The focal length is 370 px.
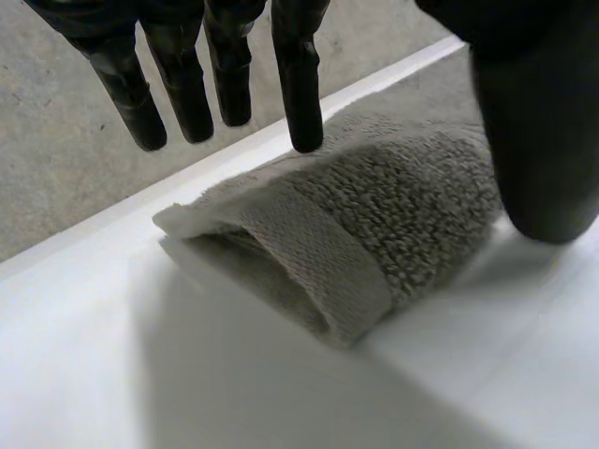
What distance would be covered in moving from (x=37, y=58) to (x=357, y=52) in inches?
20.12

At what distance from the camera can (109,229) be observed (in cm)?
35.1

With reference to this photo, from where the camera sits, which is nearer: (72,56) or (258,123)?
(72,56)

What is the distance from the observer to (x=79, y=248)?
12.93 inches

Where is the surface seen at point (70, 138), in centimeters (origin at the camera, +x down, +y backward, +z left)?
(-11.9, -48.9, 30.8)

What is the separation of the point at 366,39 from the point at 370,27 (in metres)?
0.024

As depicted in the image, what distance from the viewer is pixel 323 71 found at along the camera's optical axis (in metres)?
0.661

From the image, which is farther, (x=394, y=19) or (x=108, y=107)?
(x=394, y=19)

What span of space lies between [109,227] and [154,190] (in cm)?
13.1

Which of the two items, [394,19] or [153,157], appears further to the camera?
[394,19]

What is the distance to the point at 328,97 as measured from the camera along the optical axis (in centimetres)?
64.2

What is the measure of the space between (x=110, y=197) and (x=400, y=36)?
2.035 ft

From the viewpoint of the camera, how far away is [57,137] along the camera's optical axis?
0.482 m

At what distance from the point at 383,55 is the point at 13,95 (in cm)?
61.2

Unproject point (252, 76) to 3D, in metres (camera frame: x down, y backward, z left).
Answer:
(-0.248, -0.599, 0.079)

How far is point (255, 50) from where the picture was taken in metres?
0.594

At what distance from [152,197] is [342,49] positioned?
45.7cm

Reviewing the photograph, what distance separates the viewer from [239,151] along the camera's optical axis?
49.3cm

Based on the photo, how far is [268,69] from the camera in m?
0.610

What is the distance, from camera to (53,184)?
48.8 centimetres

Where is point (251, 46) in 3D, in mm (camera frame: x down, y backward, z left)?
(-293, -590, 79)
